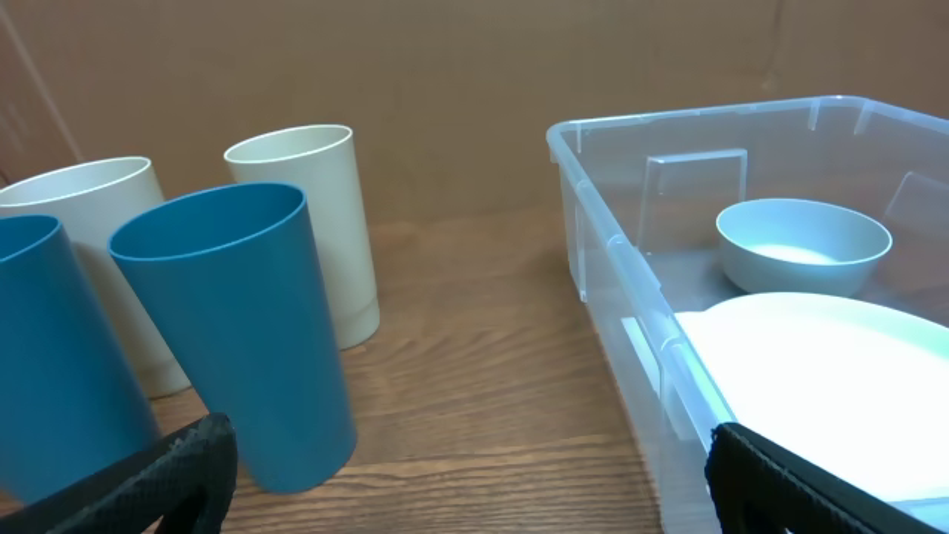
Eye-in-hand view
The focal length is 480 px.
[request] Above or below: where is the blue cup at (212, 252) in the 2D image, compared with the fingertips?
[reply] above
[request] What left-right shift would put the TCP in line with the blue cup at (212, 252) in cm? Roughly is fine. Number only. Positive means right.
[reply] -11
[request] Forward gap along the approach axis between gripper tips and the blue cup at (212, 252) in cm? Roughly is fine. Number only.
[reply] 11
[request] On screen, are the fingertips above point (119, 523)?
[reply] yes
